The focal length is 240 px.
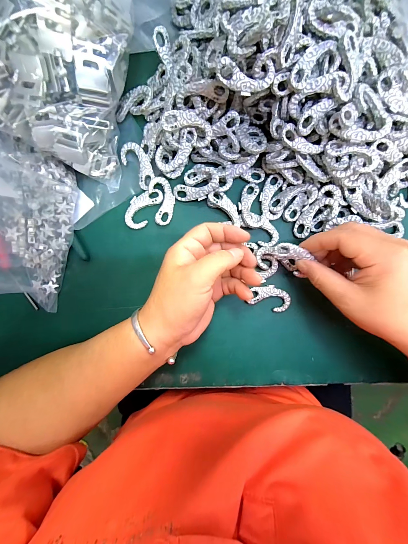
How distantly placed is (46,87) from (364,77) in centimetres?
27.9

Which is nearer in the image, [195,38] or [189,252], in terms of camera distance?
[189,252]

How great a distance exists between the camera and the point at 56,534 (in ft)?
0.414

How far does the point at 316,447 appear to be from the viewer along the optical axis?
0.191m

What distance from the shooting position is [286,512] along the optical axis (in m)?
0.153

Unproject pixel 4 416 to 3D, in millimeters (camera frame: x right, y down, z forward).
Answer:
(-163, 118, 190)

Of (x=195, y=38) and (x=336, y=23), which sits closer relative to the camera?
(x=336, y=23)

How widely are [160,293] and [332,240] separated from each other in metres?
0.154

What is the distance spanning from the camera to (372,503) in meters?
0.155

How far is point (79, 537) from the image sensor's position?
5.08 inches

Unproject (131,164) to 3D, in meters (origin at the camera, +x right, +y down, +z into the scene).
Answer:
(-0.079, -0.117, 0.260)

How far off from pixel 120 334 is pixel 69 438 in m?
0.106

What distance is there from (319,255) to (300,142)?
0.362ft

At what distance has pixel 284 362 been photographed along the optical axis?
269 millimetres

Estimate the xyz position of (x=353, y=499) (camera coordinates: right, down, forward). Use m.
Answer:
(0.098, 0.151, 0.159)

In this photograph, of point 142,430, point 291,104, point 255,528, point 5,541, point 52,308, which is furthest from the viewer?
point 52,308

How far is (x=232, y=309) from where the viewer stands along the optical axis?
0.266 metres

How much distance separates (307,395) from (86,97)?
1.438ft

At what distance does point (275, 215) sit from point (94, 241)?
20.0cm

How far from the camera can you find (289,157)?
25.0 cm

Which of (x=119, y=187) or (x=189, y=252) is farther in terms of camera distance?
(x=119, y=187)

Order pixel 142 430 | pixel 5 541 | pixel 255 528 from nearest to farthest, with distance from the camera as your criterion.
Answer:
pixel 5 541, pixel 255 528, pixel 142 430

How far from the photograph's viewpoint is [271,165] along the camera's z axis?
0.803ft
